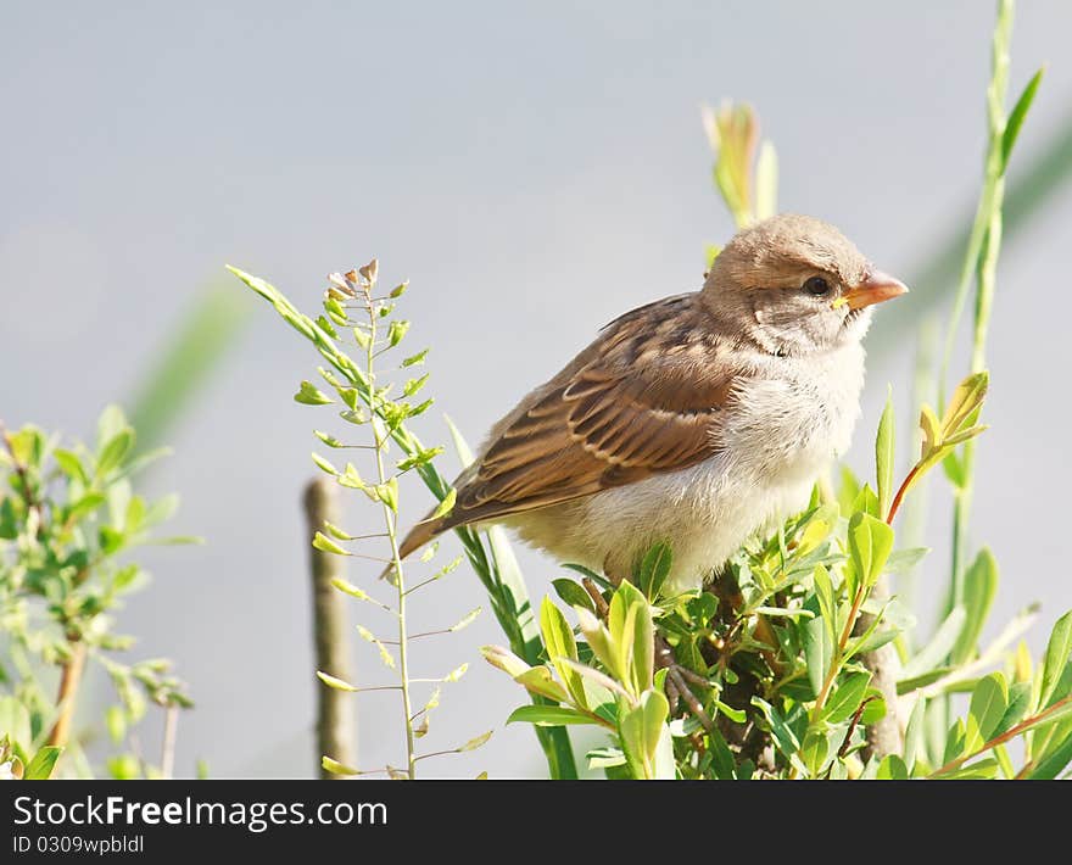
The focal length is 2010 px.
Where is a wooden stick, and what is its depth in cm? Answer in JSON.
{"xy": [329, 634], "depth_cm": 41.3}
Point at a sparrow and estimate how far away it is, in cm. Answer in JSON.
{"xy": [688, 412], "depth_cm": 53.8}
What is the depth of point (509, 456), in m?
0.54
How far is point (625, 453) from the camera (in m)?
0.54
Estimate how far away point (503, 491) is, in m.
0.52
